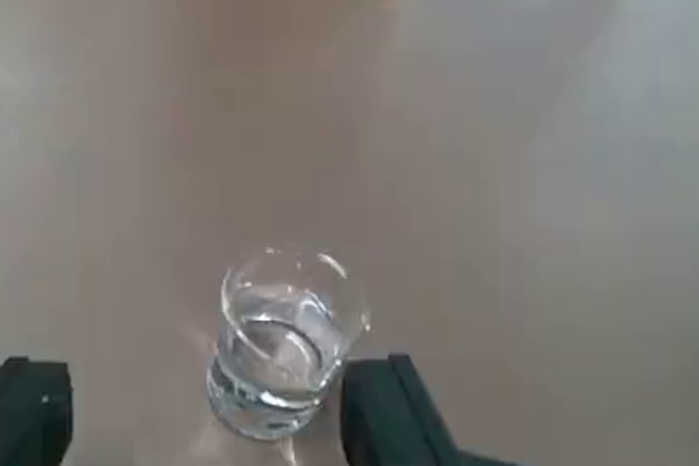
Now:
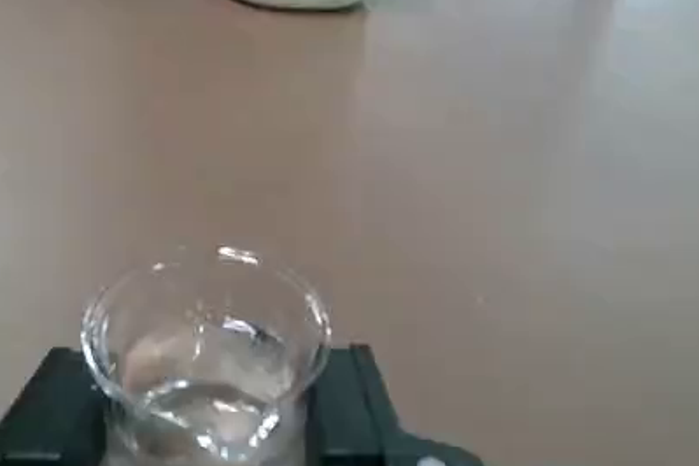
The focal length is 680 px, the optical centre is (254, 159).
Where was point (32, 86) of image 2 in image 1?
[113, 42]
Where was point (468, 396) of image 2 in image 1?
[432, 344]
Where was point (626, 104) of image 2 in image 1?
[607, 106]
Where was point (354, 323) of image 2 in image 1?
[359, 280]
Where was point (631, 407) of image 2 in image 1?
[545, 363]
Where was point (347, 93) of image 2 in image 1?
[374, 73]
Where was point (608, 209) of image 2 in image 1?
[568, 205]
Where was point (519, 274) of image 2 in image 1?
[486, 254]
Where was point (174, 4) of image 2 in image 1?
out of view
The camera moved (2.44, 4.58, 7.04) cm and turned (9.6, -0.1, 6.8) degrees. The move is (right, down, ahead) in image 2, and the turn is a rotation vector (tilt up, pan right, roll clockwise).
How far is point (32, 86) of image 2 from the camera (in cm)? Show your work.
Same point in image 1: (113, 42)
Lens distortion: small
With the camera's turn undone = (113, 42) rotated by (-9.6, 0.1, -6.8) degrees = (110, 174)
Parallax in y = 174 - 86 = 88 px
Pixels from centre = 174 - 159 = 15 px
Depth = (focal length × move down - pixels from centre × move ahead) / parallax = (680 × 4.58 - 15 × 7.04) / 88 = (3114.4 - 105.6) / 88 = 3008.8 / 88 = 34.2 cm
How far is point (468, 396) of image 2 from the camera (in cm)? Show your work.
Same point in image 1: (432, 344)
Lens distortion: small
With the camera's turn undone = (432, 344) rotated by (-9.6, 0.1, -6.8) degrees = (473, 449)
Parallax in y = 449 - 396 = 53 px
Pixels from centre = 449 - 159 = 290 px
Depth = (focal length × move down - pixels from centre × move ahead) / parallax = (680 × 4.58 - 290 × 7.04) / 53 = (3114.4 - 2041.6) / 53 = 1072.8 / 53 = 20.2 cm
